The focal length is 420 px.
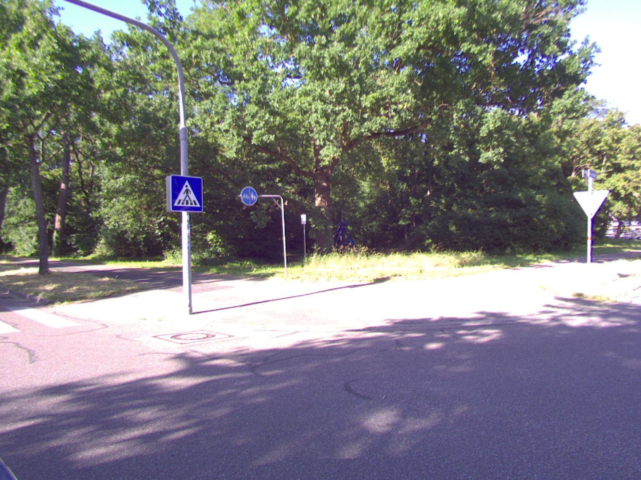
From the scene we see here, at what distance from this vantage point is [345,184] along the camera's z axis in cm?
2415

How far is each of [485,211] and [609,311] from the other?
19699 millimetres

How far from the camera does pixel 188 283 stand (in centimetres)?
1452

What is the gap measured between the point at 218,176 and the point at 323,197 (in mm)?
6002

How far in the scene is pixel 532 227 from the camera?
2693cm

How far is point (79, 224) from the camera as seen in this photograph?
1382 inches

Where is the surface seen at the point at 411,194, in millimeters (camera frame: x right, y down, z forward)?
(8871, -4304, 41424)

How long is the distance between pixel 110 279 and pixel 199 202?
9.98 m

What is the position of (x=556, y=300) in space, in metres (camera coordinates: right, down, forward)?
(5.70, 1.42, 10.36)

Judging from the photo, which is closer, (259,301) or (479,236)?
(259,301)

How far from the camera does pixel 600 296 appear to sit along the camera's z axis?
10.7 metres

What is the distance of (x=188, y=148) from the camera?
18.7 metres

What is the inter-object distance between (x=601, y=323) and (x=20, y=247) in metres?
46.9

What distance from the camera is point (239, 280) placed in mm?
15304

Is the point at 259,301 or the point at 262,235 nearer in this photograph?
the point at 259,301

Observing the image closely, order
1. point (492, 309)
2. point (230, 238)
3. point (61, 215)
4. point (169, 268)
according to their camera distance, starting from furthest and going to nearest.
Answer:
point (61, 215)
point (230, 238)
point (169, 268)
point (492, 309)

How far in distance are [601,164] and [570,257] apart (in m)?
20.5

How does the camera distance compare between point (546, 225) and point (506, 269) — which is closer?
point (506, 269)

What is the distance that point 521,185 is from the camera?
31.7 m

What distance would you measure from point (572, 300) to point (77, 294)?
13.2 m

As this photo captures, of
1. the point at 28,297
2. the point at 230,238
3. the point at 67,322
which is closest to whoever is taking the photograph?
the point at 67,322

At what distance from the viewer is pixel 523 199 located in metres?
27.9

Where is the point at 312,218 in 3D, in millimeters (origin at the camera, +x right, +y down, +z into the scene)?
(-512, -1295, 25914)
